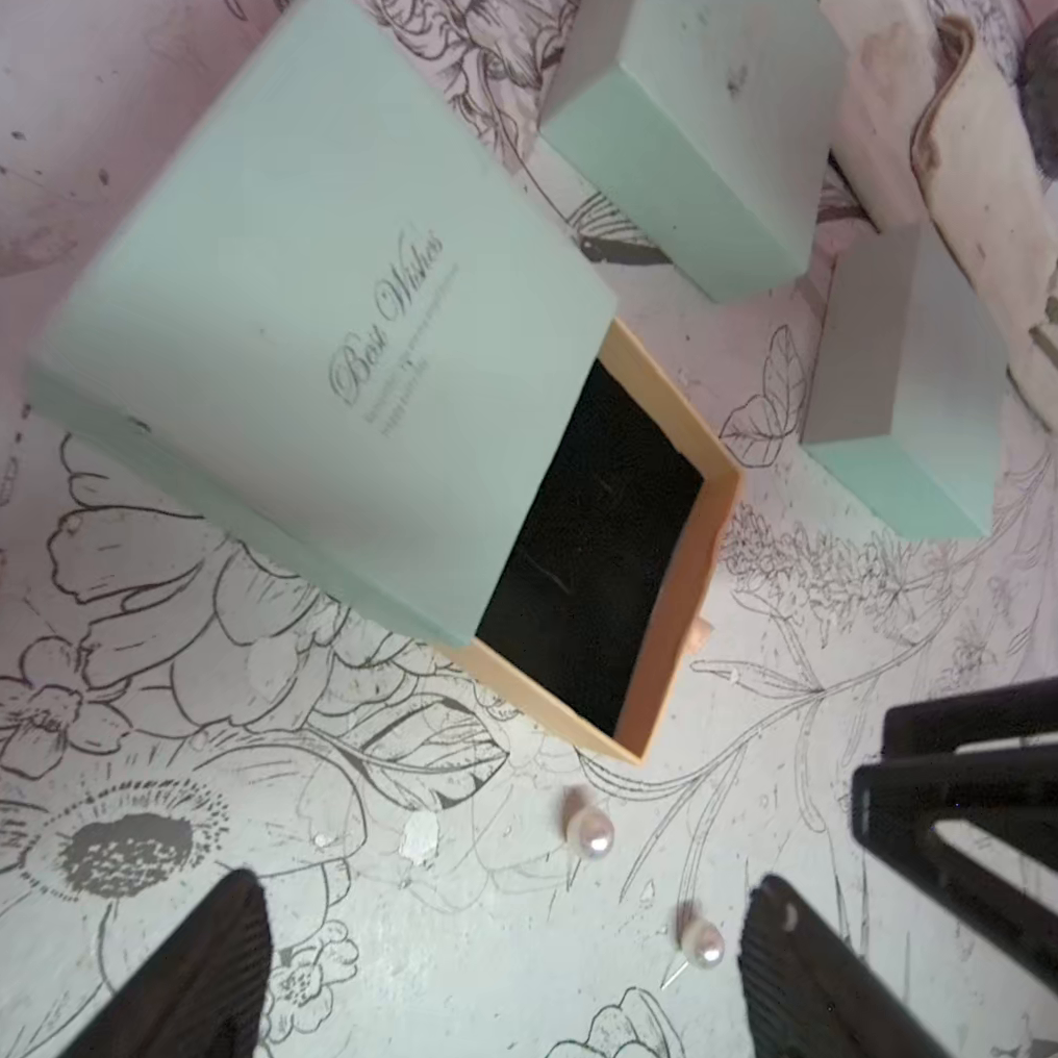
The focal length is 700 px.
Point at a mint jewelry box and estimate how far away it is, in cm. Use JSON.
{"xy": [338, 344], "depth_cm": 13.3}
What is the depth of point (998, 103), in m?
0.372
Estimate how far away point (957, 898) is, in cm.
13.6
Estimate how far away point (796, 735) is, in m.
0.274
